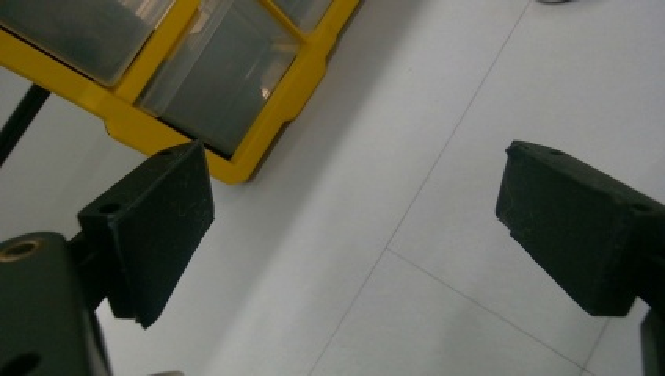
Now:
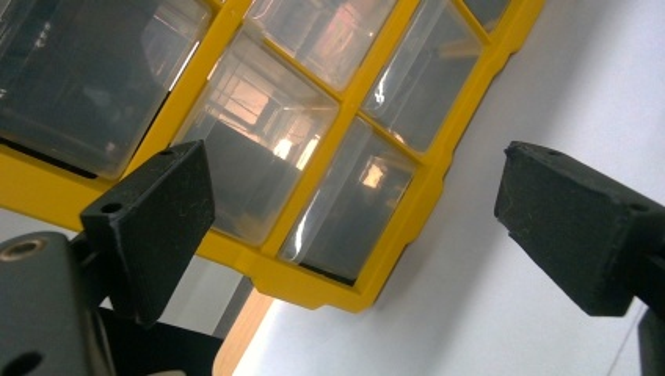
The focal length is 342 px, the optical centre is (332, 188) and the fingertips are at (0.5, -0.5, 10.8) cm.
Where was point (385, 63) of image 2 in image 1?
out of view
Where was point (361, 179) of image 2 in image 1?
[234, 48]
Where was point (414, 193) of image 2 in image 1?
[294, 70]
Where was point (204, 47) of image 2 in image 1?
out of view
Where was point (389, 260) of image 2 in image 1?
[266, 135]
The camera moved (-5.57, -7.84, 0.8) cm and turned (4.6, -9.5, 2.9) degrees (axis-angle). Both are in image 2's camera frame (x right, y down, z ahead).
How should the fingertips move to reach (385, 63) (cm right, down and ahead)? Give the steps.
Same point in image 1: out of view, so can't triangulate
Estimated depth ≈ 24.4 cm
Right of the camera = (x - centre x) * depth / focal length = (385 - 332) * 24.4 / 342 = 3.8 cm
Down from the camera = (y - centre y) * depth / focal length = (63 - 188) * 24.4 / 342 = -8.9 cm
Offset = (right, down, depth) - fingertips = (3.8, -8.9, 24.4) - (0.5, -0.5, 10.8) = (3.3, -8.4, 13.6) cm
Between the fingers? no
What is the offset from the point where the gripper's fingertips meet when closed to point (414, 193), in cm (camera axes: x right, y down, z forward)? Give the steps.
Same point in image 1: (294, 70)
Lens distortion: small
With the camera's turn undone = (294, 70) rotated by (-4.6, 9.5, -2.9) degrees = (346, 101)
Parallax in y = 101 - 193 = -92 px
Pixels from centre = 101 - 188 = -87 px
Depth = (focal length * move down - pixels from centre * move ahead) / parallax = (342 * (-7.84) - (-87) * 0.8) / (-92) = (-2681.28 - (-69.6)) / (-92) = -2611.68 / (-92) = 28.4 cm
Right of the camera = (x - centre x) * depth / focal length = (414 - 332) * 28.4 / 342 = 6.8 cm
Down from the camera = (y - centre y) * depth / focal length = (193 - 188) * 28.4 / 342 = 0.4 cm
Offset = (right, down, depth) - fingertips = (6.8, 0.4, 28.4) - (0.5, -0.5, 10.8) = (6.3, 0.9, 17.6) cm
Between the fingers? no
